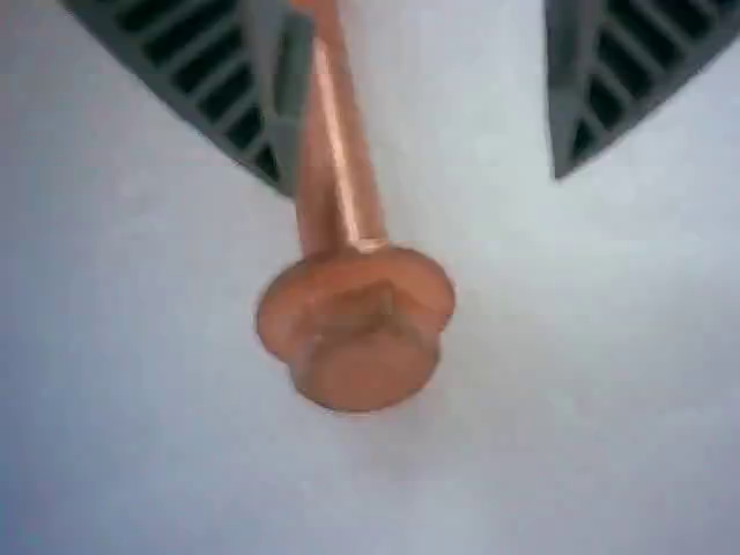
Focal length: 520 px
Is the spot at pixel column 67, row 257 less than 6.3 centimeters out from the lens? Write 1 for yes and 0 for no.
0
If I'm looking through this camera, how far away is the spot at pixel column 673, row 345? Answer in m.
0.155 meters.
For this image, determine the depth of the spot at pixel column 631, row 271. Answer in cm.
14.0 centimeters.
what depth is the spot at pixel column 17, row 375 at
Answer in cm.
16.2 centimeters.
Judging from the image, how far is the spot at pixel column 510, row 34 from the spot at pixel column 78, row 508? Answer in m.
0.220 meters.
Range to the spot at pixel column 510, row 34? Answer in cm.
10.6 centimeters.
